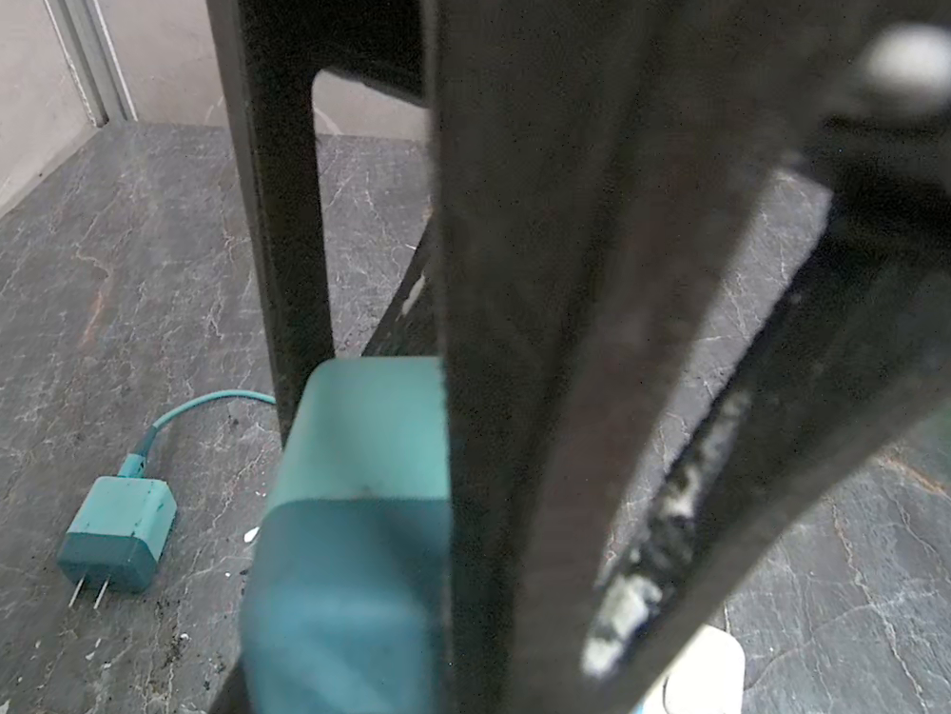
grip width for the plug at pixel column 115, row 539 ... 4.6 cm
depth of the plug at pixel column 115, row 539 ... 30.5 cm
